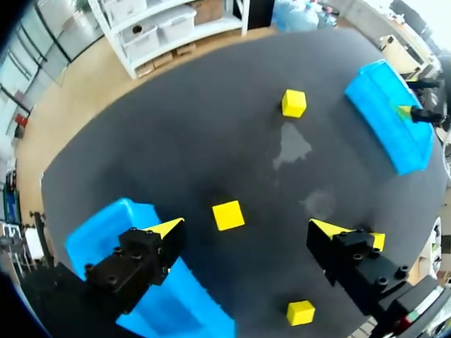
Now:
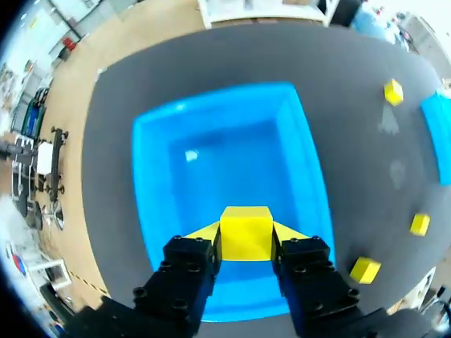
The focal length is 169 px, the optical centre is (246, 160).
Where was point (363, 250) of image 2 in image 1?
[294, 294]
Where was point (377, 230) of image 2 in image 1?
[306, 273]
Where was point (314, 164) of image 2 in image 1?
hidden
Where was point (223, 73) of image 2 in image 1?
[108, 171]
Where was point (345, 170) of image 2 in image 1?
[236, 235]
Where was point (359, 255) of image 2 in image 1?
[288, 302]
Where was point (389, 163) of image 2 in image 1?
[302, 200]
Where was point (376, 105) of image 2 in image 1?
[272, 133]
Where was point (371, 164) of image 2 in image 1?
[273, 214]
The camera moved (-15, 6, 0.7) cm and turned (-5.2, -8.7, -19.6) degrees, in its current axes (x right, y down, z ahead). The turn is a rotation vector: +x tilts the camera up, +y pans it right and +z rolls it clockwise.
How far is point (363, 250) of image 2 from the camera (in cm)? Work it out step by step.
Match in image 1: (294, 294)
Lens distortion: too large to triangulate
Depth ≈ 18.6 cm
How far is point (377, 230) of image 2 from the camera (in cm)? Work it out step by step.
Match in image 1: (306, 273)
Lens distortion: too large to triangulate
Depth ≈ 19.1 cm
